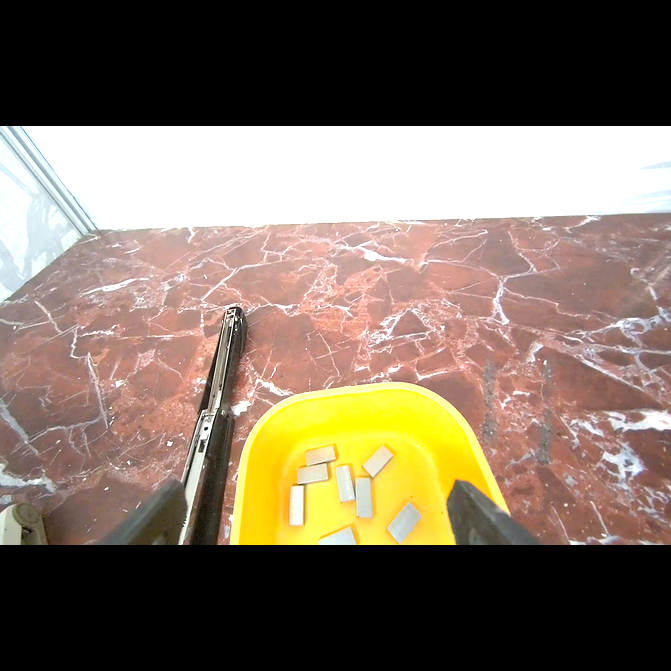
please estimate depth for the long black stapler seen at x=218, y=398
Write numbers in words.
twenty-six centimetres
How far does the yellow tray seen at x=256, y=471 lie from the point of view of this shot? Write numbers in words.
nineteen centimetres
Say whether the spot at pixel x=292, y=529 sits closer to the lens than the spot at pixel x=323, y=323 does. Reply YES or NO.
YES
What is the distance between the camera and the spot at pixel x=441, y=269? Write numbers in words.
forty centimetres
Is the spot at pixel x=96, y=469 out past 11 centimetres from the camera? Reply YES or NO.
YES
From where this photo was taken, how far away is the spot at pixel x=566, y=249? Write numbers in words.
forty-one centimetres
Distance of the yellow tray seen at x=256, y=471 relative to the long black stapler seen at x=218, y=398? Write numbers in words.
ten centimetres
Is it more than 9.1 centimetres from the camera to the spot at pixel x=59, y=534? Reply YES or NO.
YES
